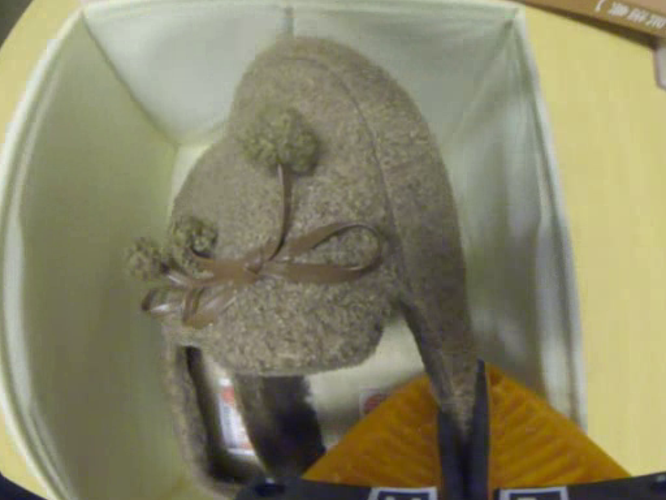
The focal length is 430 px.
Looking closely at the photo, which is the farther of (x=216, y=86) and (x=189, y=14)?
(x=216, y=86)

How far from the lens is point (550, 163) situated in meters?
0.123

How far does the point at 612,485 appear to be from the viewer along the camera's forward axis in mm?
59

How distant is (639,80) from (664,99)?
0.038m

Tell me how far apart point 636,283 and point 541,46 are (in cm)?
27.5

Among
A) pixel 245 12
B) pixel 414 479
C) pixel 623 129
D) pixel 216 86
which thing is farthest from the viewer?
pixel 623 129

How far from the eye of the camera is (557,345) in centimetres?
12.0

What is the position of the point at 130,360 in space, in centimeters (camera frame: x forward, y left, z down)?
(20.4, 11.3, 6.7)

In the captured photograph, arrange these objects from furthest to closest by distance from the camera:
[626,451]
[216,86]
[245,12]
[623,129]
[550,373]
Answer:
[623,129] > [626,451] > [216,86] > [245,12] > [550,373]

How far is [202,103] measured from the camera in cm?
22.5

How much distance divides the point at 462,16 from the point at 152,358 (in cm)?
25.3

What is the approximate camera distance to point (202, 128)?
25.3cm

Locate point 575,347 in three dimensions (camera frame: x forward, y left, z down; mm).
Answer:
(113, -72, 37)

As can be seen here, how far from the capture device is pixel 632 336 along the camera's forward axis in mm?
271

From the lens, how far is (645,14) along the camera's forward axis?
0.278 meters

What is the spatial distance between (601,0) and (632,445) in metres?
0.484

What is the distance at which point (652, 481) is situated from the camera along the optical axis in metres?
0.055

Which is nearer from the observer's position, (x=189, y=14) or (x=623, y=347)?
(x=189, y=14)

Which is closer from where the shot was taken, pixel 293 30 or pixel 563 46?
pixel 293 30

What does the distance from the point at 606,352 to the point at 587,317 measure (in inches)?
1.49

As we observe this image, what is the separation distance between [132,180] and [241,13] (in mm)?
122

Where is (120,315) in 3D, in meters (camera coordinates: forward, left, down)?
(0.203, 0.116, 0.041)

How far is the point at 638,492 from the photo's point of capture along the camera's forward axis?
53 millimetres
